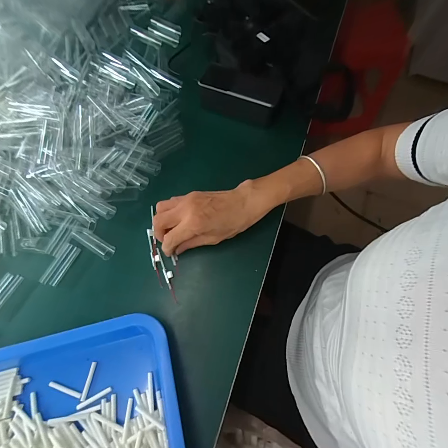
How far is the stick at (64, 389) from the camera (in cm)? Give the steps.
Edges: (48, 383), (80, 396)
Physical size ~ 4.0 cm
Size in pixels = sqrt((80 - 48)**2 + (396 - 383)**2) = 35 px
Focal length ~ 260 px
Depth = focal length * physical size / size in pixels = 260 * 4.0 / 35 = 29.7 cm
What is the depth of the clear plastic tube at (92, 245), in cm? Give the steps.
Edges: (73, 228), (112, 255)
Physical size ~ 6.5 cm
Size in pixels = sqrt((112 - 73)**2 + (255 - 228)**2) = 47 px
Depth = focal length * physical size / size in pixels = 260 * 6.5 / 47 = 36.0 cm
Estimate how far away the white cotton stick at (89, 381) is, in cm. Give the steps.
Edges: (95, 361), (82, 401)
Physical size ~ 4.9 cm
Size in pixels = sqrt((95 - 82)**2 + (401 - 361)**2) = 42 px
Depth = focal length * physical size / size in pixels = 260 * 4.9 / 42 = 30.3 cm
